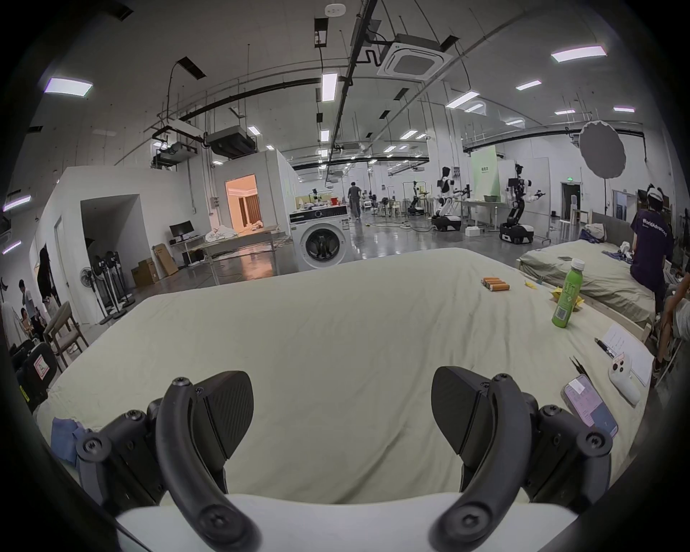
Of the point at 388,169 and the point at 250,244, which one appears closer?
the point at 250,244

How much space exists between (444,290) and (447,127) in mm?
7629

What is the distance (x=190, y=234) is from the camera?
4.945 metres

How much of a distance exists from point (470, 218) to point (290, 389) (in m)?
7.071

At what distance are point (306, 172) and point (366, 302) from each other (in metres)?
7.978

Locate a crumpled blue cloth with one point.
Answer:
(64, 429)

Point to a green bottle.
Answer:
[567,294]

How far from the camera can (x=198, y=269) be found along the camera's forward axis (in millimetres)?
4236

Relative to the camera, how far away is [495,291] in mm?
558

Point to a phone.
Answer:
(590, 405)

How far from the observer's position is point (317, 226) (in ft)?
6.451

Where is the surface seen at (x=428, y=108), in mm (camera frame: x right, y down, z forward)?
(2883, -5783, 5084)

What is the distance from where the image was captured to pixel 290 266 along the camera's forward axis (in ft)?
10.848

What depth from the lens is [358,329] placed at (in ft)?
1.624

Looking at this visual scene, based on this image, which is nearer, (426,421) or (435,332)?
(426,421)

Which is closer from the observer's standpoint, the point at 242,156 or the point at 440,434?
the point at 440,434

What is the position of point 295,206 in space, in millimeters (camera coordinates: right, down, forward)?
(-1902, -2659, 7325)

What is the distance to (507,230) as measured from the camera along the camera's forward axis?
301.6cm

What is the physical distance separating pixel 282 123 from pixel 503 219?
887.5cm

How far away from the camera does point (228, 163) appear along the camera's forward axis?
5.539 meters
